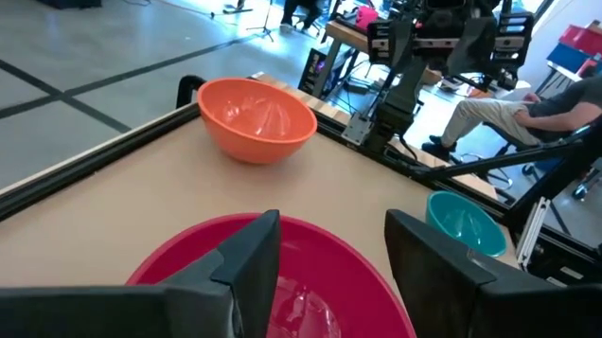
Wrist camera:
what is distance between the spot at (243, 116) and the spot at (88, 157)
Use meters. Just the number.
0.291
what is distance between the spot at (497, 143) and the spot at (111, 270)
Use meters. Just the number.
3.827
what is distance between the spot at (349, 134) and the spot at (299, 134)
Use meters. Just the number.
0.222
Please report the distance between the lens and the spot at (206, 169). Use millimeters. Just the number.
551
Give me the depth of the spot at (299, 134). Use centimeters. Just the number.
61.2
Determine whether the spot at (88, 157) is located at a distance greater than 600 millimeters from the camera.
No
